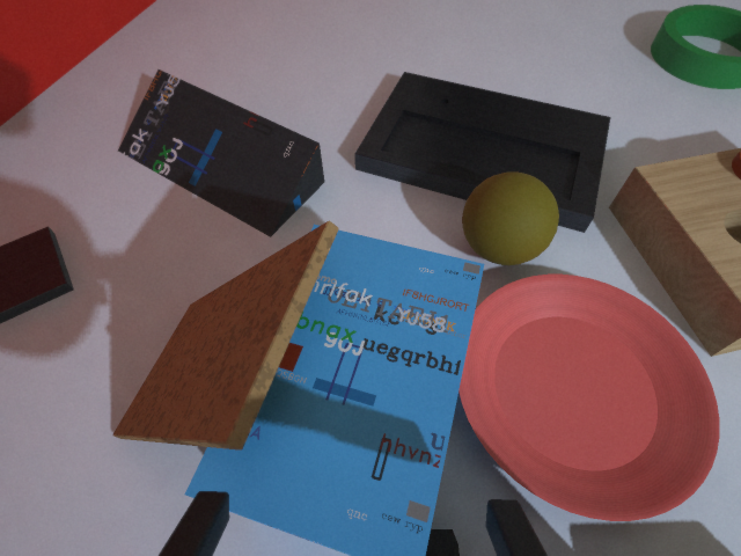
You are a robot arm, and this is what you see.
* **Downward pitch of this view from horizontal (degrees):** 57
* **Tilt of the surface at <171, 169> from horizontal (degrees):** 31
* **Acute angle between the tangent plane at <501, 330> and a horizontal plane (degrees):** 28
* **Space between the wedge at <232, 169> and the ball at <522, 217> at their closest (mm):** 106
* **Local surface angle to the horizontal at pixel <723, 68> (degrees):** 90
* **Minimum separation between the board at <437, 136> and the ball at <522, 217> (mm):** 7
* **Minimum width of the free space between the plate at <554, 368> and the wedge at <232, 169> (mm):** 144
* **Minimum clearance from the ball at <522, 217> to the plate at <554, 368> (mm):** 9
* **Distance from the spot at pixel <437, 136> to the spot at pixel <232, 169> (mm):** 155
